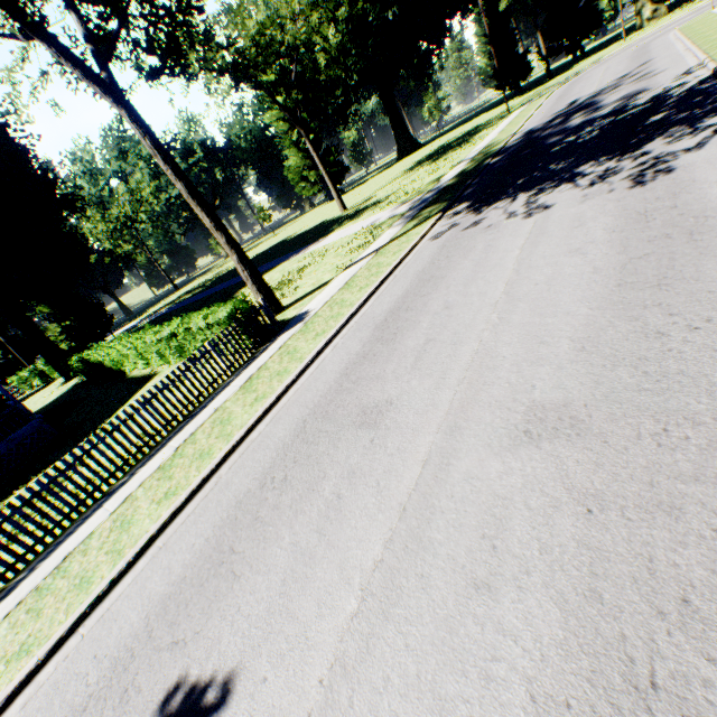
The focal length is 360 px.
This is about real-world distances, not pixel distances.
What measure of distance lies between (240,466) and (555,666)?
557 cm

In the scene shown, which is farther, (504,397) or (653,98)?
(653,98)

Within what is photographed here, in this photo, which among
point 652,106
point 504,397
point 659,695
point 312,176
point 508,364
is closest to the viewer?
point 659,695

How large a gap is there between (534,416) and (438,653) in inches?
107

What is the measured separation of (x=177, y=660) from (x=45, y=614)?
3.49 metres

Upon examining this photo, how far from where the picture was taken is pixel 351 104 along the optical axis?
5866 cm

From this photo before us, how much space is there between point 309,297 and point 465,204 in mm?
7586

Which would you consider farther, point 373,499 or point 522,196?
point 522,196

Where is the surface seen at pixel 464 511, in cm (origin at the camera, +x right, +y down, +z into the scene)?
(113, 164, 384)

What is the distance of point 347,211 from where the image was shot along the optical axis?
119 ft

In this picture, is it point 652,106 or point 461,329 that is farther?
point 652,106

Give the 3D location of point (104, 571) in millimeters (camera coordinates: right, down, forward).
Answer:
(-4183, 3518, 5910)

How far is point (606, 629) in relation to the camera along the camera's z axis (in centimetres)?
257

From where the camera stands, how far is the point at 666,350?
4270 mm

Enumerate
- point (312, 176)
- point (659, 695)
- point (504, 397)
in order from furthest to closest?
point (312, 176) > point (504, 397) > point (659, 695)

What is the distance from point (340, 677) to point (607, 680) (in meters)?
2.07

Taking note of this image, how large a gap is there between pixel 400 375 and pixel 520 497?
3.29 metres

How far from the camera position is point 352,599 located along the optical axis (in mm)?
3646

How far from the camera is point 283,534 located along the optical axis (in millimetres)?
4816

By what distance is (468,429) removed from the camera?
4758 millimetres

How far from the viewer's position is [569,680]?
8.05ft

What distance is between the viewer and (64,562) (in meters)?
6.76

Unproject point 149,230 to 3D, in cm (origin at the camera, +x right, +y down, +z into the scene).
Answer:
(-4185, -2570, 7181)
